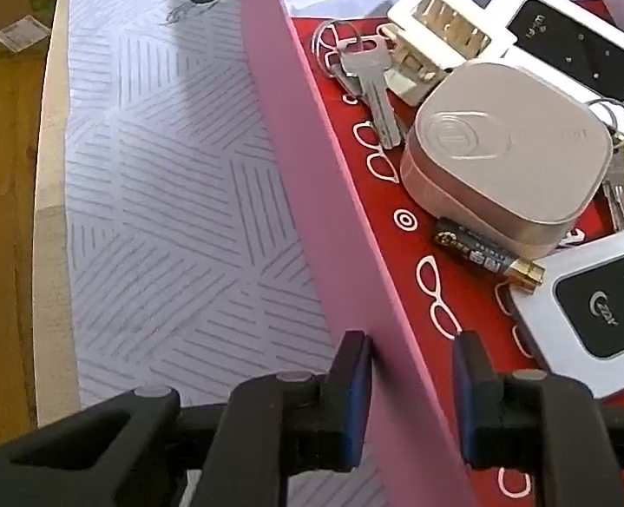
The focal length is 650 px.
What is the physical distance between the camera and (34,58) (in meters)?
1.31

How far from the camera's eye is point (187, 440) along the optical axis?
0.09 meters

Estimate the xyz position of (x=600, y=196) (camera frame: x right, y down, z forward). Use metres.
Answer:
(0.128, -0.024, 0.271)

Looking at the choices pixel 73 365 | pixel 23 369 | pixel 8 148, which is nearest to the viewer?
pixel 73 365

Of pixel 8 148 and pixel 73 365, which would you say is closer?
pixel 73 365

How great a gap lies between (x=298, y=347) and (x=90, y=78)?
0.18m

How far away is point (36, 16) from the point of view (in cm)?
121.3

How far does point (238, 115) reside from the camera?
309 mm

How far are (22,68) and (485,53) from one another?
51.13 inches

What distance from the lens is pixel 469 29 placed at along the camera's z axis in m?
0.28

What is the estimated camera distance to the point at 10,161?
1.19 m

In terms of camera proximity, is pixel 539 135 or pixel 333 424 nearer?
pixel 333 424

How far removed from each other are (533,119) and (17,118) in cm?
124.0

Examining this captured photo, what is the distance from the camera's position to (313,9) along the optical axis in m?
0.32

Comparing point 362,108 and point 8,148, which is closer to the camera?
point 362,108

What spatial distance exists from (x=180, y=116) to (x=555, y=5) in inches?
7.92

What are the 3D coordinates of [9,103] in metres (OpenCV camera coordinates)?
(-0.657, -0.300, 1.258)

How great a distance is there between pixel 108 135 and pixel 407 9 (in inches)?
6.13

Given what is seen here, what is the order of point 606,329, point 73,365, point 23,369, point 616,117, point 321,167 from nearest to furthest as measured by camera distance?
point 321,167 → point 606,329 → point 73,365 → point 616,117 → point 23,369

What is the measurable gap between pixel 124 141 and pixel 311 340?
136 millimetres

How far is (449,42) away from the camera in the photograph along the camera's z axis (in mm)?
287

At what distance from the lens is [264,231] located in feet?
0.91

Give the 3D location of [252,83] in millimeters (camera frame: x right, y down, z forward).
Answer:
(-31, -84, 319)
